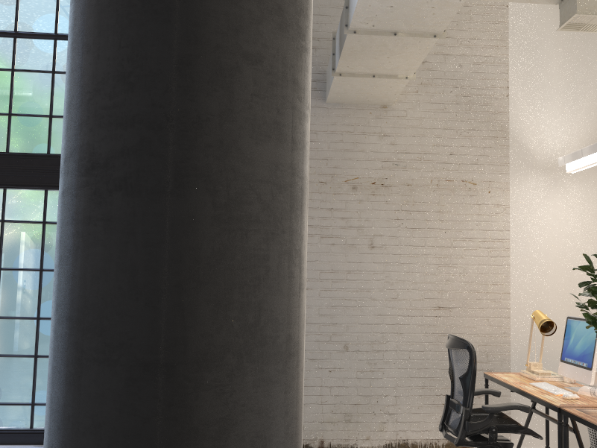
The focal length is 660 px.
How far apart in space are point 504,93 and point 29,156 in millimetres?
4295

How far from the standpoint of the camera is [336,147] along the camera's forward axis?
19.0 feet

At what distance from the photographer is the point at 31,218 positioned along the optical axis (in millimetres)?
5974

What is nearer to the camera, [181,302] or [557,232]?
[181,302]

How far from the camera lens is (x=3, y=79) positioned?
606 centimetres

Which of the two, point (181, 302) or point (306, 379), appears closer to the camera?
point (181, 302)

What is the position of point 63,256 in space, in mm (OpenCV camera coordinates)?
(-449, 63, 1288)

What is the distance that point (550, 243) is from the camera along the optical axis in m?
5.82

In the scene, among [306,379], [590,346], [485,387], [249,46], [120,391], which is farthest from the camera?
[306,379]

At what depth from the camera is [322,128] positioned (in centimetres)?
581

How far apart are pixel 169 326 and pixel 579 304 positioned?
2960 mm

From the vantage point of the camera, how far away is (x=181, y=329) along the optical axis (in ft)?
3.89

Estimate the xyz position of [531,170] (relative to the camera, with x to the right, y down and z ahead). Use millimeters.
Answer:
(2101, -483, 5862)

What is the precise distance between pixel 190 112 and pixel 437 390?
4.95 meters

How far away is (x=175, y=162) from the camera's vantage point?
121 centimetres

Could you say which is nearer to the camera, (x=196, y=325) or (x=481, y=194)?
(x=196, y=325)

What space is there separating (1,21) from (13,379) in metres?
3.21

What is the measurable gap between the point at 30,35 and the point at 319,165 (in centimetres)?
289

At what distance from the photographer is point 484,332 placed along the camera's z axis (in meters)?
5.73

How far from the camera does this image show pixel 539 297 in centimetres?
577

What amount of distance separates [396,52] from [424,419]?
3109 mm

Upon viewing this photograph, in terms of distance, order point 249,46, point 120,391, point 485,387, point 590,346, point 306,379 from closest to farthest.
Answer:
point 120,391, point 249,46, point 590,346, point 485,387, point 306,379

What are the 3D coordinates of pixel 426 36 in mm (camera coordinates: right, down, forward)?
(805, -1180, 4102)
